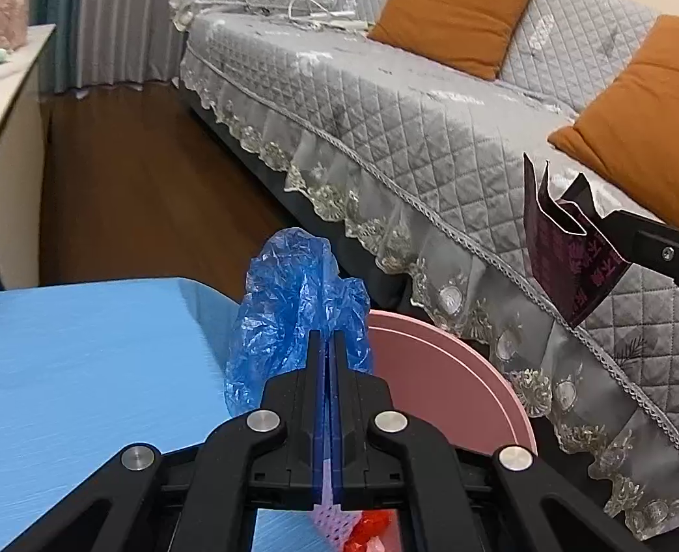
**Question:** Based on this photo, what's the distance between point (314, 169) and point (163, 64)?
A) 31.8 centimeters
B) 158.8 centimeters
C) 54.4 centimeters
D) 92.9 centimeters
**Answer:** B) 158.8 centimeters

**Question:** Based on this photo, what's the distance between point (372, 66) and point (646, 214)?
A) 167.9 centimeters
B) 33.0 centimeters
C) 97.6 centimeters
D) 56.7 centimeters
**Answer:** D) 56.7 centimeters

**Question:** Based on this photo, what's the distance between point (181, 321) and point (50, 58)?
A) 328.4 centimeters
B) 191.5 centimeters
**Answer:** B) 191.5 centimeters

**Question:** What is the depth value of point (646, 214)?
A) 17.4 centimeters
B) 8.1 centimeters
C) 3.8 centimeters
D) 37.6 centimeters
**Answer:** D) 37.6 centimeters

**Question:** So how far away from us is point (372, 66) in this picture?
A) 70.9 centimeters
B) 34.3 centimeters
**Answer:** A) 70.9 centimeters

